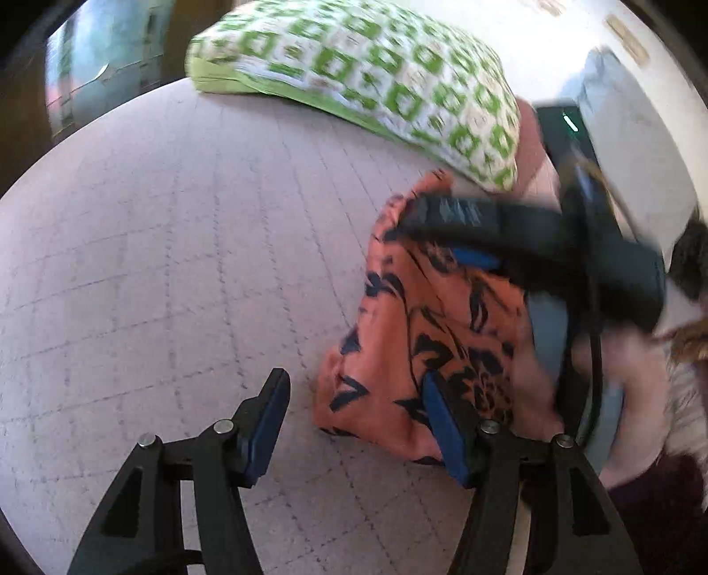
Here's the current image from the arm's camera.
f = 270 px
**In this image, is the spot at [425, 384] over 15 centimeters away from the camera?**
no

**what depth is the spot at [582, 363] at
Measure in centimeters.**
6.5 centimeters

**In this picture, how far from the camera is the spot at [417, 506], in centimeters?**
11.6 centimeters

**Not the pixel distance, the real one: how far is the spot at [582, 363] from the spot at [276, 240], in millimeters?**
173 millimeters

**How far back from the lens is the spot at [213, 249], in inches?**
5.7 inches

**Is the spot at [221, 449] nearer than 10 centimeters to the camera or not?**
yes

